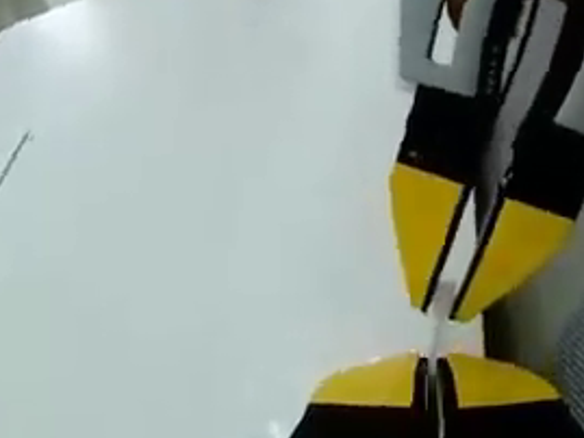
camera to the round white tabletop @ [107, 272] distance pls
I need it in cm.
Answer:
~37.6 cm
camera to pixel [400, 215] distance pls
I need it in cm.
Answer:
~13.7 cm
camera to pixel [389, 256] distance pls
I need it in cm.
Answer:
~29.6 cm
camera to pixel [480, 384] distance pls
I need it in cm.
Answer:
~9.3 cm
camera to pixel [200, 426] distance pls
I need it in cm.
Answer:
~27.3 cm
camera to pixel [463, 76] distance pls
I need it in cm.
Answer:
~11.4 cm
